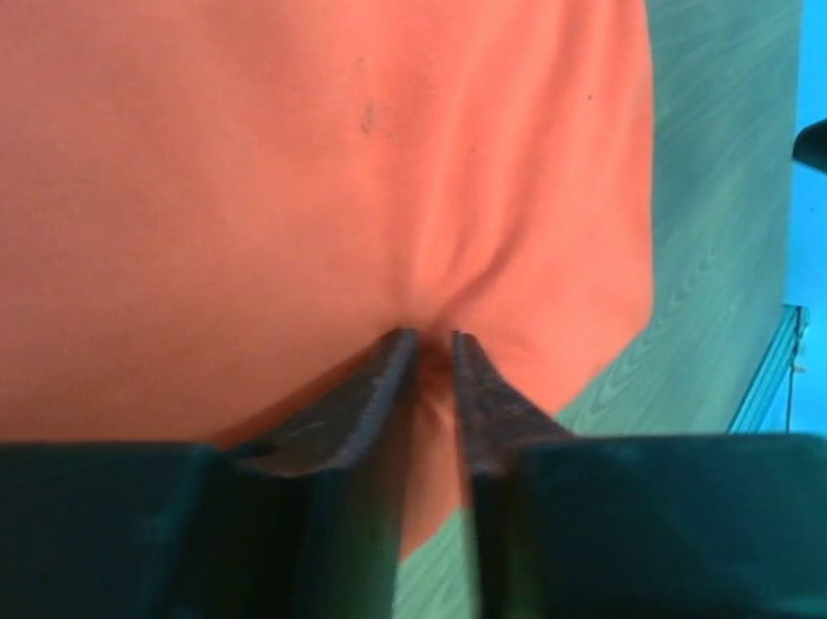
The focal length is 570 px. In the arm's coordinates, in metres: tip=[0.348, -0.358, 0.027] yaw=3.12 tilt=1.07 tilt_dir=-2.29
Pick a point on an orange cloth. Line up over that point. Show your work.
Orange cloth: pixel (280, 144)
Where the gripper would land: (431, 341)
Offset right in the image ≈ -0.047 m
Offset up in the image ≈ 0.048 m
Image right, in the arm's axes = (cos(yaw), sin(yaw)) = (cos(3.12), sin(3.12)) = (-1.000, 0.022)
Image up, in the arm's axes = (-sin(yaw), cos(yaw)) = (-0.022, -1.000)
Move = offset right * image right + offset up * image up = -0.047 * (-1.000, 0.022) + 0.048 * (-0.022, -1.000) = (0.046, -0.049) m
Goal = tip + move = (0.348, -0.358) + (0.046, -0.049) = (0.394, -0.407) m
Distance to move = sqrt(0.046^2 + (-0.049)^2) = 0.067 m
Lined up to begin with (within 0.02 m)? 0.067 >= 0.02, so no
